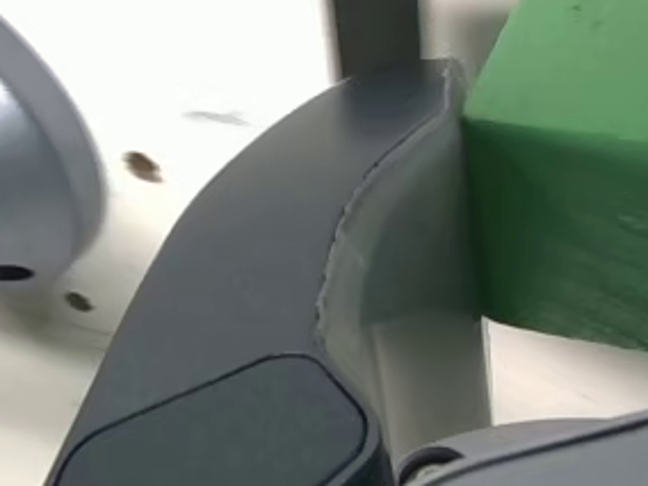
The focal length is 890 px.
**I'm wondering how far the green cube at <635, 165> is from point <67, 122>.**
14.3 cm

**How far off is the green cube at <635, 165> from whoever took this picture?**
10.4 cm

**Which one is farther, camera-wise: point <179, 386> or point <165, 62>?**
point <165, 62>

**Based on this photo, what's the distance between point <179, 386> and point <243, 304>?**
1.0 cm

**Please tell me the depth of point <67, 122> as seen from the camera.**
21.0 cm

